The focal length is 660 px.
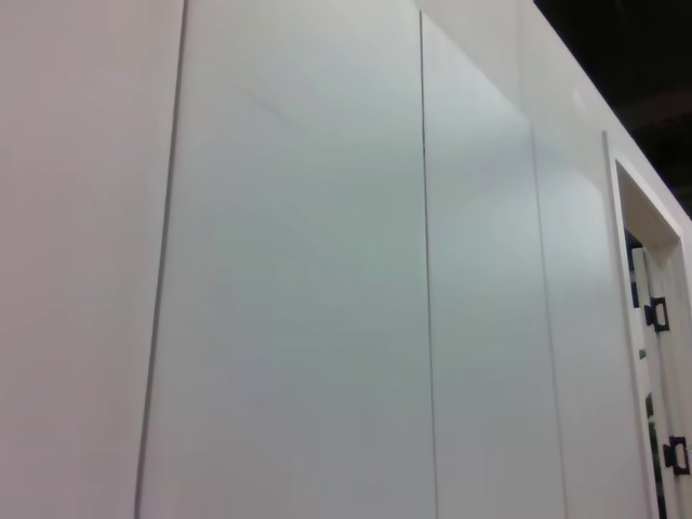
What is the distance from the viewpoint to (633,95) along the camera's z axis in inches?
148.11

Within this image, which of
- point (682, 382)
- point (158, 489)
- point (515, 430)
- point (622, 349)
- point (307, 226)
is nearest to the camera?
point (158, 489)

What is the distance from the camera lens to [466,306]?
88.6cm

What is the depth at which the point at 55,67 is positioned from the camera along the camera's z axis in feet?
1.457

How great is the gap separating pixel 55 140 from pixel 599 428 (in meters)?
1.128

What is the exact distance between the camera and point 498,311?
0.972m

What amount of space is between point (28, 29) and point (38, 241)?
0.140m

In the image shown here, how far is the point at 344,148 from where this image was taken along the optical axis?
716mm

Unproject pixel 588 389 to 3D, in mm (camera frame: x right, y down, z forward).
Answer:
(466, 238, 1239)

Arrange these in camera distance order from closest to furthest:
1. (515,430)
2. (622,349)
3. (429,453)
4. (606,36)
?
1. (429,453)
2. (515,430)
3. (622,349)
4. (606,36)

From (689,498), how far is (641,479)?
62.7 centimetres

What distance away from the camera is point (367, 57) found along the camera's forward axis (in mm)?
796

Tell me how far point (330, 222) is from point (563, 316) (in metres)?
0.698

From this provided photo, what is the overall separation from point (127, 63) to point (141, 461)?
0.287m

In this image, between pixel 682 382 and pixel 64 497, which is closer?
pixel 64 497

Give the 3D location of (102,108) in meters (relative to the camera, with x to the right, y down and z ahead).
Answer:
(-0.167, -0.109, 0.469)

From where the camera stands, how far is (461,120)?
99.5 cm

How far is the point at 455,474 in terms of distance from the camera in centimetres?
77.6

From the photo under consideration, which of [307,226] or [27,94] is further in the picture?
[307,226]

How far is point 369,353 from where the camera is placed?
0.679m

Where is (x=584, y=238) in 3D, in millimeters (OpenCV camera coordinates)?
(526, -51, 1421)

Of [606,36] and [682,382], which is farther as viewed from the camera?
[606,36]

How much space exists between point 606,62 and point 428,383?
3308 mm
